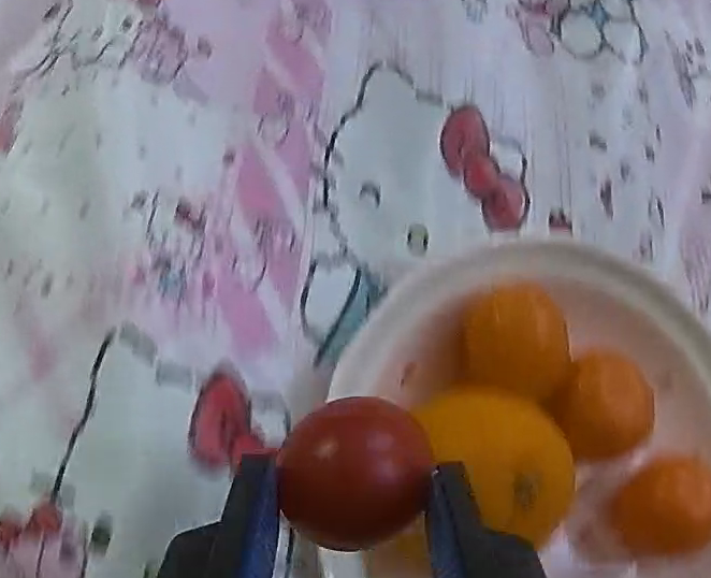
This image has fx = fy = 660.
pixel <452, 456> distance from viewpoint - 184 millimetres
pixel <498, 380> to pixel <121, 270> straight line - 126 millimetres
foreground pick, pixel <191, 429> vs pixel <514, 254> - pixel <191, 429>
dist pixel <584, 95> to pixel <453, 226> - 108 millimetres
foreground pick, pixel <584, 95> vs pixel <121, 270> - pixel <121, 270>
which farther pixel <453, 226> vs pixel <498, 380> - pixel <453, 226>
